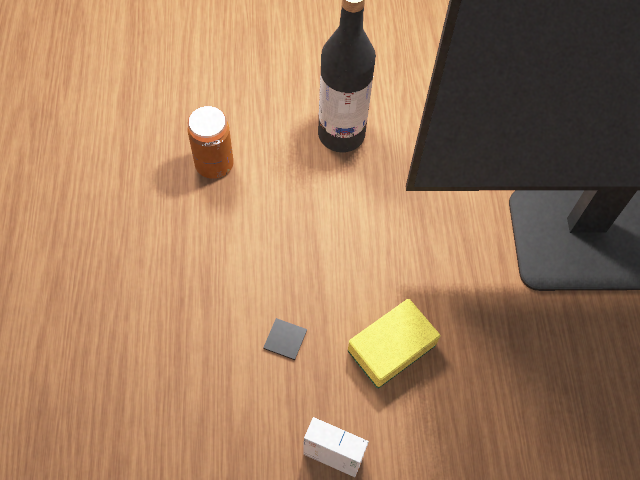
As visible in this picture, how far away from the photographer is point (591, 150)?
0.962 meters

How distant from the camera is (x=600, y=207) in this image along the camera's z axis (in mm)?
1109

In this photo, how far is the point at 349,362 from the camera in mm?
1084

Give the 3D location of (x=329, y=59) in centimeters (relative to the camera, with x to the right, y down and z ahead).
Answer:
(1.3, -24.6, 107.6)

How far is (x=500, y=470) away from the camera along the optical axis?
40.24 inches

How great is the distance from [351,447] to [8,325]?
512 mm

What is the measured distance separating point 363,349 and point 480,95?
37.7 cm

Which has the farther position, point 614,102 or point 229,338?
point 229,338

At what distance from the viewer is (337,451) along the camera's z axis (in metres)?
0.939

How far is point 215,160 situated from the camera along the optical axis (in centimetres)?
116.4

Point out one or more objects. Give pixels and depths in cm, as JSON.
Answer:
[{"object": "jar", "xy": [210, 142], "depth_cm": 112.9}, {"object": "bottle", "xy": [346, 81], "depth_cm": 108.7}]

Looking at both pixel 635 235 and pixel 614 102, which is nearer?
pixel 614 102

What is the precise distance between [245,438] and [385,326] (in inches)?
9.34

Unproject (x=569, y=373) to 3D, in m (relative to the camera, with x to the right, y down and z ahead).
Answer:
(0.343, 0.184, 1.085)

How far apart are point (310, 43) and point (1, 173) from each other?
0.543 m

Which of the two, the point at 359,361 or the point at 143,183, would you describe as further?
the point at 143,183

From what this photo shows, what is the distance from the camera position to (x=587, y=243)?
1.168m

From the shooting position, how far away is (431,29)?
1365 millimetres
